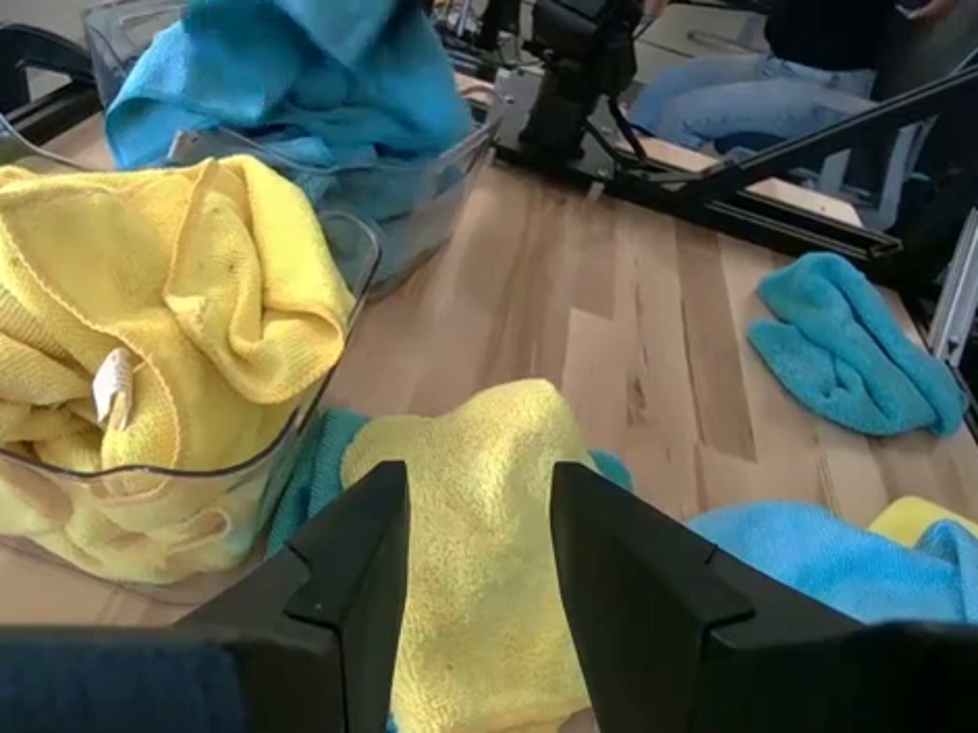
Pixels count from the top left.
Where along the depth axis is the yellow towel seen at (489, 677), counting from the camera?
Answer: About 0.247m
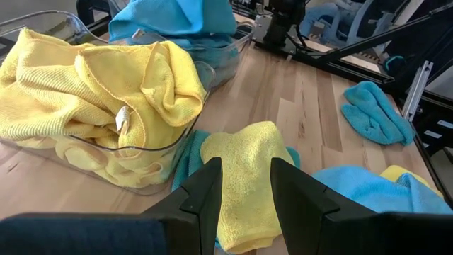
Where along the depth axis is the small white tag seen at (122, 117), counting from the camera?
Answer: About 0.199m
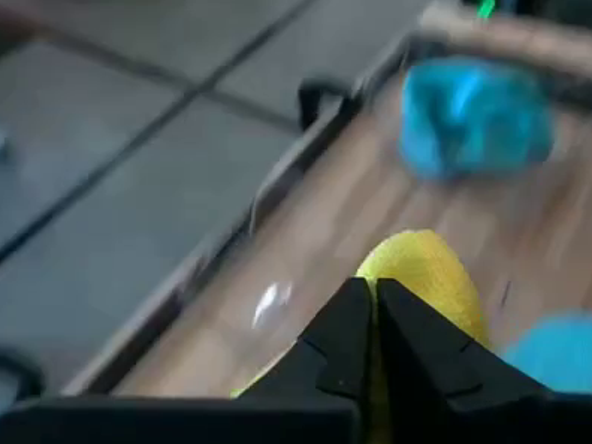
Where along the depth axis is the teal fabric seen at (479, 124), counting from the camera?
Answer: About 0.555m
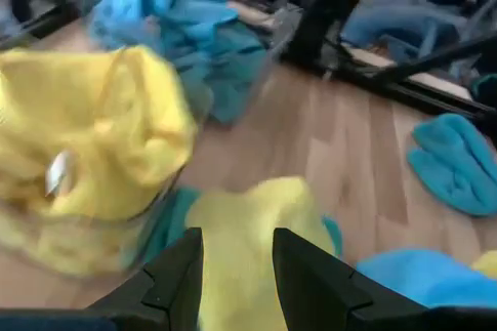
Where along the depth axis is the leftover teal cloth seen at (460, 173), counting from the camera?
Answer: About 0.439m
